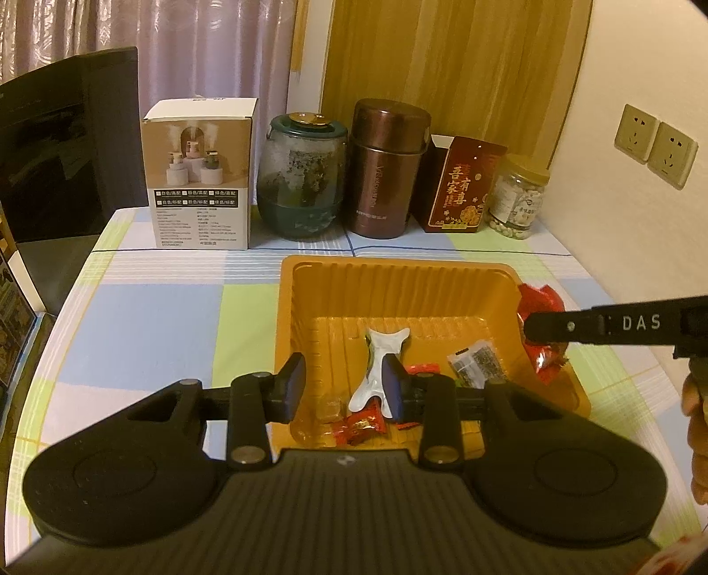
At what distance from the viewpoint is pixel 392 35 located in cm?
39.2

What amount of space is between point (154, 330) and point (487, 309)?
1.266 feet

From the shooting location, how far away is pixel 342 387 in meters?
0.300

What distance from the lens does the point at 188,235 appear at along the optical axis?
0.400m

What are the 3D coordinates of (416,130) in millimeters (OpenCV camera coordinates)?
(96, -204, 412)

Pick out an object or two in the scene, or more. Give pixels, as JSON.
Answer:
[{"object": "glossy white wrapper", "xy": [376, 372]}]

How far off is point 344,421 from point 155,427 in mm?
221

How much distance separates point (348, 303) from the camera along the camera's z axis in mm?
362

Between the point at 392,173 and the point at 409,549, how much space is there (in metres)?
0.448

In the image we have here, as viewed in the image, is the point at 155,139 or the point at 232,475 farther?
the point at 155,139

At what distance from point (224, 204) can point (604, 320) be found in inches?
15.56

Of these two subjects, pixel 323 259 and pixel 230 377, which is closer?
pixel 230 377

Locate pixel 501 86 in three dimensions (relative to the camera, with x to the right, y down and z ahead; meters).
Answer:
(0.277, -0.346, 0.470)

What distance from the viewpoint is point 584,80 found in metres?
0.449

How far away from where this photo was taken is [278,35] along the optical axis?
0.939 metres

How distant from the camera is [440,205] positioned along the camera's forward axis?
50.0 centimetres

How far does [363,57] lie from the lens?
0.411 m

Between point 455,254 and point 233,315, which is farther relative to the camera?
point 455,254
